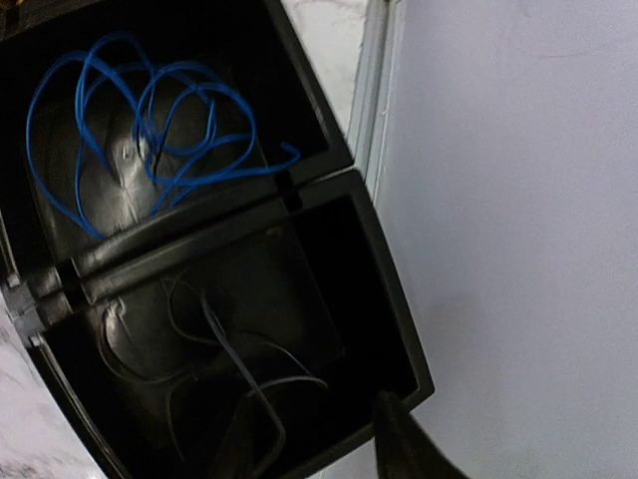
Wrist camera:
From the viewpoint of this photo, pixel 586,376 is 0.10 m away.
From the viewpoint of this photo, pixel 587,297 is 0.11 m away.
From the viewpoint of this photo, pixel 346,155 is 0.14 m away.
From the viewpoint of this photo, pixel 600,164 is 0.12 m away.
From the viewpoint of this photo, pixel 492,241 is 0.17 m away.
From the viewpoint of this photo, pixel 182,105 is 0.19 m away.
